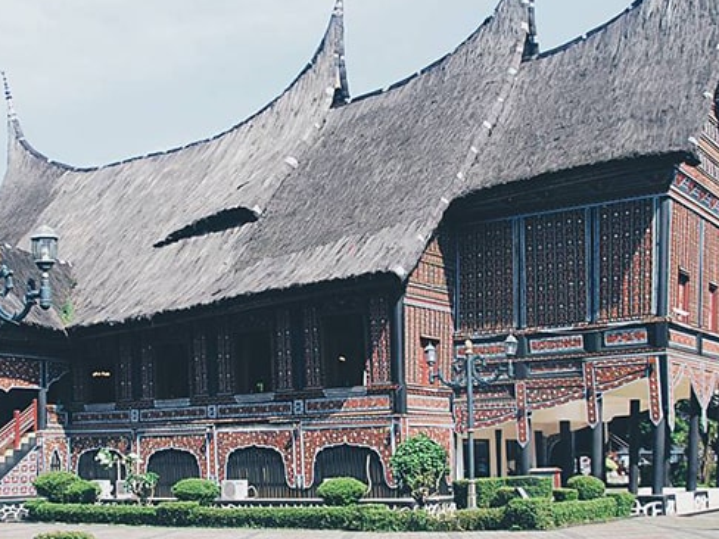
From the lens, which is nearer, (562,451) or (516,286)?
(516,286)

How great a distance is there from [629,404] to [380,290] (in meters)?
6.84

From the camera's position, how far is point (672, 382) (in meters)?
22.3

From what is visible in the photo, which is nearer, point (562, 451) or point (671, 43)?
point (671, 43)

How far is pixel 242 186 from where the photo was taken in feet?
98.7

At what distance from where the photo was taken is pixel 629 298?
22686mm

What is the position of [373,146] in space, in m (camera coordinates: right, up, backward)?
(0.34, 3.00, -27.72)

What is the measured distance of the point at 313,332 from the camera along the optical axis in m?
24.7

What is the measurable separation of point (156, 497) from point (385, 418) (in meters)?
7.38

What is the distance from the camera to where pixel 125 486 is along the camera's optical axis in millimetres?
27256

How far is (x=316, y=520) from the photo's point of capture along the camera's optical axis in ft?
70.5

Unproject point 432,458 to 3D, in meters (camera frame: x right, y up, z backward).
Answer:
(1.44, -3.73, -22.44)

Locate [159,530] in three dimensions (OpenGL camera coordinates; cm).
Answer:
(-389, -510, -2199)

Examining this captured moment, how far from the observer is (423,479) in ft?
72.9

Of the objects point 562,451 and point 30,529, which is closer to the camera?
point 30,529

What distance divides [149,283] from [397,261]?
28.9 feet

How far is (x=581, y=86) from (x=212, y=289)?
946 centimetres

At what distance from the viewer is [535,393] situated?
2353cm

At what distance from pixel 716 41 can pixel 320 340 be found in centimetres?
1025

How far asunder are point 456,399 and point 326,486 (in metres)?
3.82

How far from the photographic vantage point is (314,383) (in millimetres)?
24575
